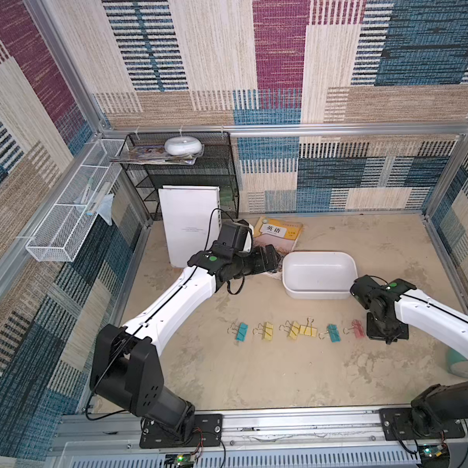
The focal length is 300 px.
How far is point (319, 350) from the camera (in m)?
0.88
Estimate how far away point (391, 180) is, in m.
1.16
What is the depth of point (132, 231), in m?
1.17
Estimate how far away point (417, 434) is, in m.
0.73
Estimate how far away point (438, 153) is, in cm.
106.2
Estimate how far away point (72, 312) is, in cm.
81.9
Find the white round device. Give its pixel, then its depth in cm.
(181, 146), 87.6 cm
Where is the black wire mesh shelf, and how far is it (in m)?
(214, 167), 1.100 m
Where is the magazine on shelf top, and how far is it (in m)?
(157, 154), 0.920 m
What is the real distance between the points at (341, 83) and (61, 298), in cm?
97.7
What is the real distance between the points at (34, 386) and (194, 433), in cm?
38.9
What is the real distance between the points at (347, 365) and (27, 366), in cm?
79.5
